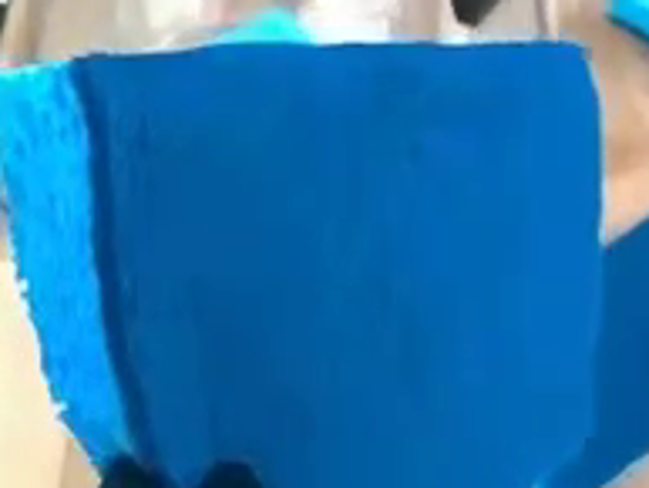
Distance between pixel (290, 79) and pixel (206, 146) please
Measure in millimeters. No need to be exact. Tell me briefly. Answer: Close to 14 millimetres.
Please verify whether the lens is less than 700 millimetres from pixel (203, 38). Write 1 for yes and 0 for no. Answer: 1
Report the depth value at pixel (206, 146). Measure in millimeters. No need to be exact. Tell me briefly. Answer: Its depth is about 112 millimetres.
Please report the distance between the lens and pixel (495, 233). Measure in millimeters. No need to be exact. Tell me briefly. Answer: Approximately 149 millimetres.
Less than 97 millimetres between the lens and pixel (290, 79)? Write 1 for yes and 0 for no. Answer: 0
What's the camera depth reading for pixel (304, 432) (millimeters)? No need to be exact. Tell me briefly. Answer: Its depth is about 122 millimetres.
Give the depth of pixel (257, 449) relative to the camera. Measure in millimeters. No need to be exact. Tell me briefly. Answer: The camera is 117 millimetres from pixel (257, 449).
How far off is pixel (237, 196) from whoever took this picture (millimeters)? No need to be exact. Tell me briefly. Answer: About 115 millimetres from the camera.
